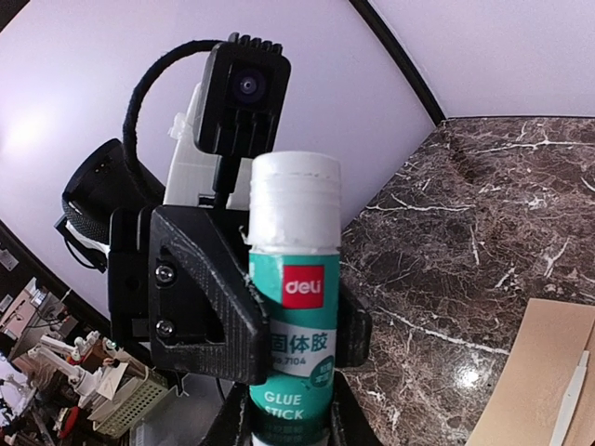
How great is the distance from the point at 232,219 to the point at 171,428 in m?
0.694

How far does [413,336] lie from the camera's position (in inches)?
16.04

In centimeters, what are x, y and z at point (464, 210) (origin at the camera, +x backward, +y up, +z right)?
(-50.5, 2.3, 31.0)

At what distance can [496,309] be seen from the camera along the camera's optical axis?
13.39 inches

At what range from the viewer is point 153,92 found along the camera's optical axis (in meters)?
0.586

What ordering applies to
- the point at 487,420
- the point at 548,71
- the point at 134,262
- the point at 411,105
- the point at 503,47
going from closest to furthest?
the point at 134,262 → the point at 487,420 → the point at 548,71 → the point at 503,47 → the point at 411,105

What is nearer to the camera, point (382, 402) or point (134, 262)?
point (134, 262)

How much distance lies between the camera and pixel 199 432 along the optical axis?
0.527 meters

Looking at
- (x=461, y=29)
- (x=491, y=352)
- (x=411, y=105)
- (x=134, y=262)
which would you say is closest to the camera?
(x=134, y=262)

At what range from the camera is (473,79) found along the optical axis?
0.614 metres

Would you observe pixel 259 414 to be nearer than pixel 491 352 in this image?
Yes

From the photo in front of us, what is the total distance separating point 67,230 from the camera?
1.326ft

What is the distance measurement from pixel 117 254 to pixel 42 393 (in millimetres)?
3477

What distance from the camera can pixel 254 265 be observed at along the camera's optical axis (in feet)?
0.245

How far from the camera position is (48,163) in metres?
0.538

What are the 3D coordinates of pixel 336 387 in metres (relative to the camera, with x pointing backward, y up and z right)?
(-0.078, -0.045, 0.013)

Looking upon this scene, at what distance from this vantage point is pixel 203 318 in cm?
11.8

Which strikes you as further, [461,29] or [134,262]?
[461,29]

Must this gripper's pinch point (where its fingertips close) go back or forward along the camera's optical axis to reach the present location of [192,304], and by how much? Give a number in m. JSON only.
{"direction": "forward", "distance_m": 0.022}

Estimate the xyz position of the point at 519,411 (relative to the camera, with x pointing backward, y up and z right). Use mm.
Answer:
(-230, -194, 238)

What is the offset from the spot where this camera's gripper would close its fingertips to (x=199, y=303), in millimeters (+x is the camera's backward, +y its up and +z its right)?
(-24, 21, -35)

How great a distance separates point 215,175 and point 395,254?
1.571 feet

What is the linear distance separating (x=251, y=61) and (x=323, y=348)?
0.115m

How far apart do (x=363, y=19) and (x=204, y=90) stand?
2.585 feet

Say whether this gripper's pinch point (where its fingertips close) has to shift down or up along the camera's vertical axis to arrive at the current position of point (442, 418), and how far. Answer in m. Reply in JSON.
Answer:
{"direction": "down", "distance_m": 0.172}

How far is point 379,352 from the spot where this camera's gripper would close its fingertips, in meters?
0.385

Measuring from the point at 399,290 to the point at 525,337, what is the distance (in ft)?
0.755
